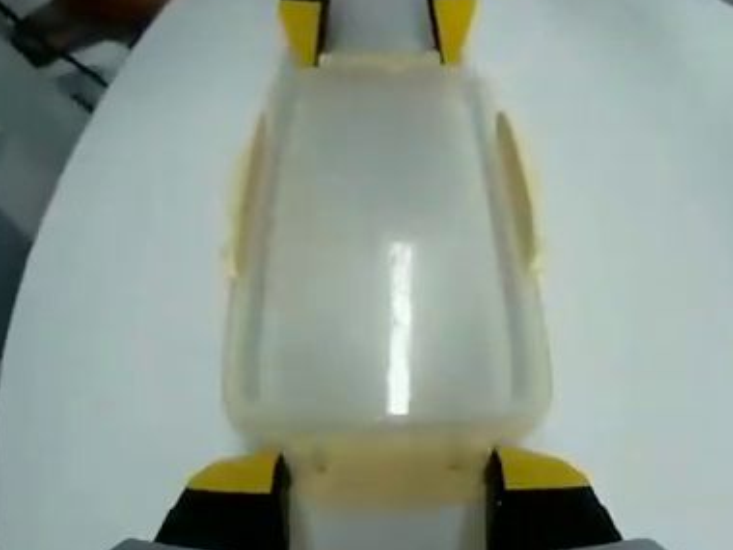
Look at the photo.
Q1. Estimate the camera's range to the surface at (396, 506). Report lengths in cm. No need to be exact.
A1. approx. 11 centimeters

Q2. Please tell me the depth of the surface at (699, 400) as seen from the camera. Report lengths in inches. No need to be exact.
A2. approx. 5 inches

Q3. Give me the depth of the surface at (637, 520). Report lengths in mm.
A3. approx. 105 millimeters

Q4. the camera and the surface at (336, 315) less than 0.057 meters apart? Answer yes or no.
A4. no

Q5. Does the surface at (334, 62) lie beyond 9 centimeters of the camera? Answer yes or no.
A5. yes

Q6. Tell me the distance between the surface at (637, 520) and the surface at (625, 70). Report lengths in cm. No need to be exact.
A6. approx. 25 centimeters

